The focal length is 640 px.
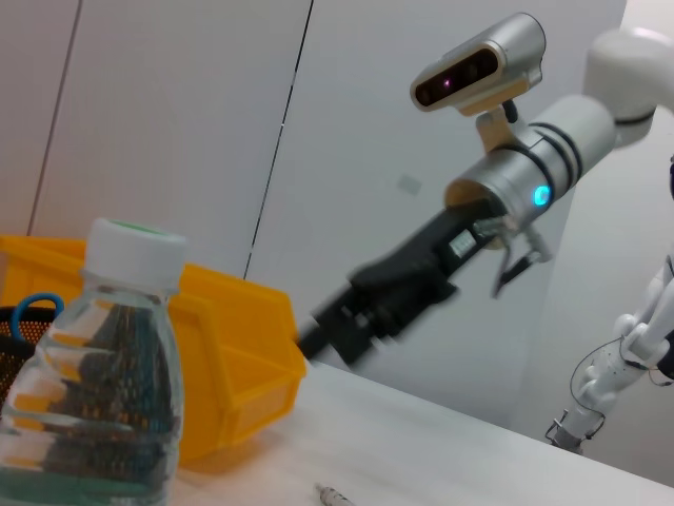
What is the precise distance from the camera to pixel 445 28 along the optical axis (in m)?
0.851

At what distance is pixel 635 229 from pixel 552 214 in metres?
1.703

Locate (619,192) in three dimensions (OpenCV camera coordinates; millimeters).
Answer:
(1042, -229, 2328)

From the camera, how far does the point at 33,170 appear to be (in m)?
0.528

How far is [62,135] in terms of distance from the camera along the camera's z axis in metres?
0.546

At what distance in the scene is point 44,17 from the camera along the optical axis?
1.642ft

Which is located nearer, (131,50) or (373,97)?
(131,50)

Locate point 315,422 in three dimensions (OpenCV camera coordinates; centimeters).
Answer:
(-1.4, 16.0, 61.8)

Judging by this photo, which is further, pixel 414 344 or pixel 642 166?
pixel 642 166

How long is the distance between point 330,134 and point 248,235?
18.3cm

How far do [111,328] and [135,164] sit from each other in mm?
468

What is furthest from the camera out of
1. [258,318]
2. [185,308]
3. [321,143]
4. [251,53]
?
[321,143]

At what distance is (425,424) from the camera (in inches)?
27.59

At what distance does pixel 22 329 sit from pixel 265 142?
1.823 ft

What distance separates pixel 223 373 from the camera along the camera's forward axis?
16.54 inches

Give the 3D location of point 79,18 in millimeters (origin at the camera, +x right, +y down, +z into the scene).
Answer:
(-205, -195, 532)

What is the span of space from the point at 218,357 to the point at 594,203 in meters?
2.205

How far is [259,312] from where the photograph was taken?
0.551 metres

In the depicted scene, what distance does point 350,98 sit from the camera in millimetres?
885

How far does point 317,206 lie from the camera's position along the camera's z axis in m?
0.900

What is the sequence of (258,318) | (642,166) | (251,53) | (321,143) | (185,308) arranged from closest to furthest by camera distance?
(185,308) → (258,318) → (251,53) → (321,143) → (642,166)

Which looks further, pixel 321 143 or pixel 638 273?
pixel 638 273

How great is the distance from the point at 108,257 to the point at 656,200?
2.436 m
